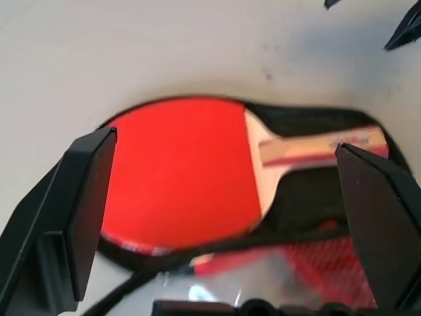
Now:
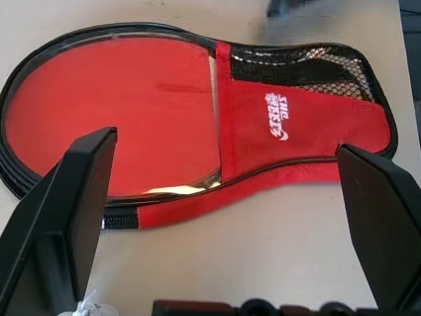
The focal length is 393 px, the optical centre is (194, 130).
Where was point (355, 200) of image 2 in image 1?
on the gripper
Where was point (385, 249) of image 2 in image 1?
on the gripper
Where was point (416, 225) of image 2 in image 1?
on the gripper
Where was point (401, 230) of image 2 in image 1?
on the gripper
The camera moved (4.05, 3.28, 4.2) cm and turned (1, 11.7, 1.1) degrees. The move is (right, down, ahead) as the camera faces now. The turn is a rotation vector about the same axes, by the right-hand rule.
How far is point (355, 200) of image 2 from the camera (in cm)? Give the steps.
Same point in image 1: it moves with the camera, so can't triangulate
Estimated depth ~ 11.3 cm
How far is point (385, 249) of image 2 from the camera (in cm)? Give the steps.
Same point in image 1: it moves with the camera, so can't triangulate
Estimated depth ~ 9.4 cm
